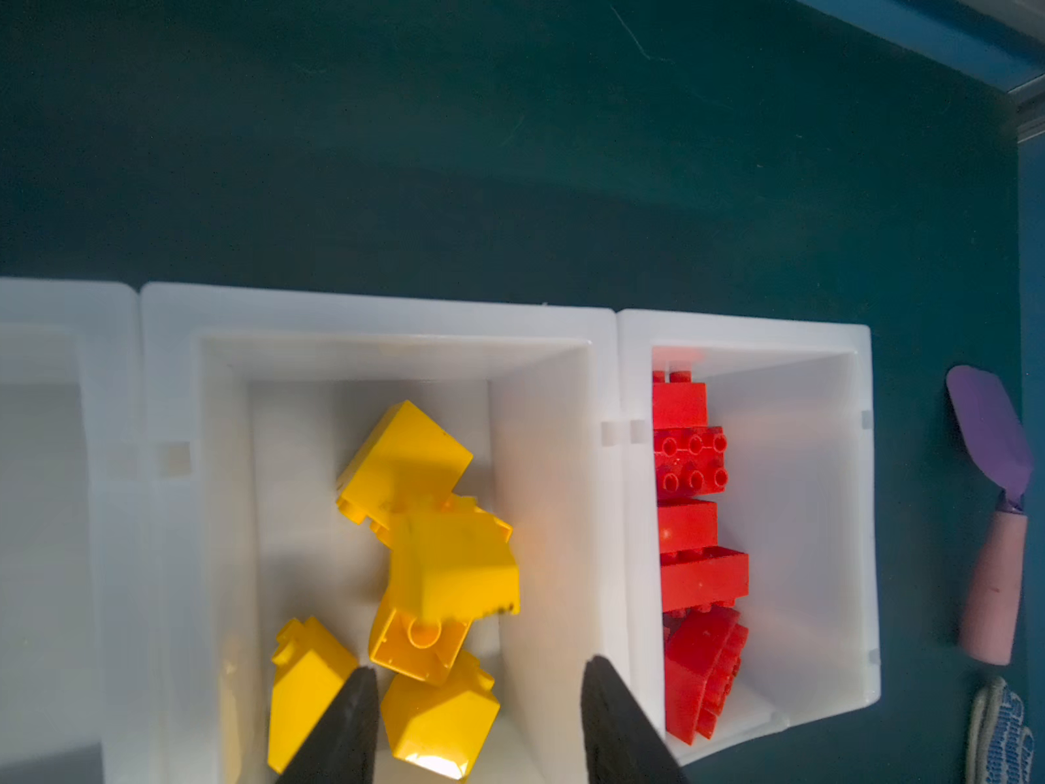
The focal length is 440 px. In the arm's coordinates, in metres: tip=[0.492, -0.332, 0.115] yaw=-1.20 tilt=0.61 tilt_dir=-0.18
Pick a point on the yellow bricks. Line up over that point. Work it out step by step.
Yellow bricks: pixel (433, 543)
Going straight down, the gripper lands at: (421, 616)
Error right in the picture ~ 0.005 m
Error up in the picture ~ 0.019 m
Picture right, in the arm's axes = (cos(yaw), sin(yaw)) = (cos(-1.20), sin(-1.20)) = (0.362, -0.932)
Picture up, in the arm's axes = (-sin(yaw), cos(yaw)) = (0.932, 0.362)
Move = error right * picture right + error up * picture up = 0.005 * (0.362, -0.932) + 0.019 * (0.932, 0.362) = (0.020, 0.002) m
New position = tip + move = (0.492, -0.332) + (0.020, 0.002) = (0.512, -0.330) m
Length of the move = sqrt(0.020**2 + 0.002**2) = 0.02010 m
Lined up before moving (within 0.02 m)? 0.02010 >= 0.02, so no
